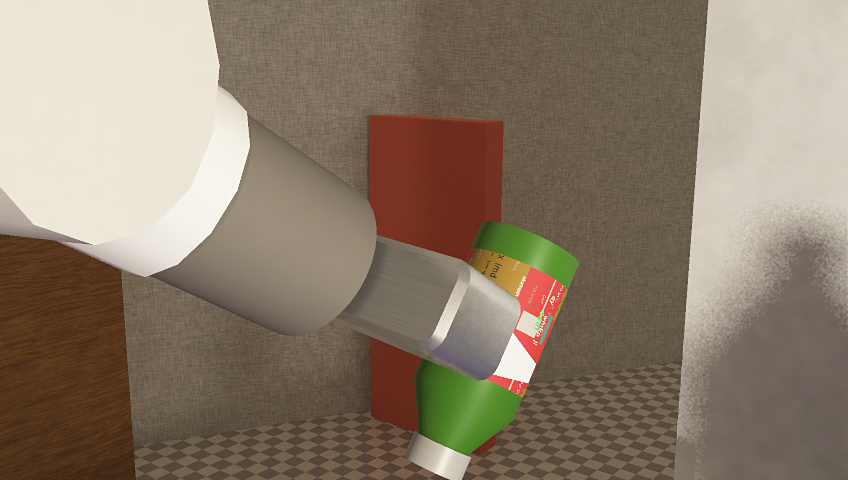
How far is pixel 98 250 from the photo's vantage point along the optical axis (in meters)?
0.252

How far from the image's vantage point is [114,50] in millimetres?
212

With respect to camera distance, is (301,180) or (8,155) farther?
(301,180)

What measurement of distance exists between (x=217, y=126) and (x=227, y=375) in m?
2.923

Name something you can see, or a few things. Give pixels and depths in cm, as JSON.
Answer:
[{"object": "bottle", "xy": [494, 400], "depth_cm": 39.2}]

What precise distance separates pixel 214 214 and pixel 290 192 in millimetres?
31

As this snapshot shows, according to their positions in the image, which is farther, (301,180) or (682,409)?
(682,409)

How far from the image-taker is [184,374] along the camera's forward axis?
9.824 feet

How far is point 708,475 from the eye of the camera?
80.4 cm

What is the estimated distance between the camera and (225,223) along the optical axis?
26.1 centimetres

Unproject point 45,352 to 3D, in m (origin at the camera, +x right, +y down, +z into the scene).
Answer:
(-1.074, 0.319, 2.404)

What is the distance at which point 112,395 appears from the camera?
8.506 ft

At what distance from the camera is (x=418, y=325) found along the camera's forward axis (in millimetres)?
287

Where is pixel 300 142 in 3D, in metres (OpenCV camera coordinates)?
(-0.436, -0.344, 2.990)

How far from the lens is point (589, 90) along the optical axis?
133.78 inches

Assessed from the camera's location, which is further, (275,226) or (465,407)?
(465,407)

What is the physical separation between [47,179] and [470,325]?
0.480 ft

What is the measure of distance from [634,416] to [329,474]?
121.6 centimetres
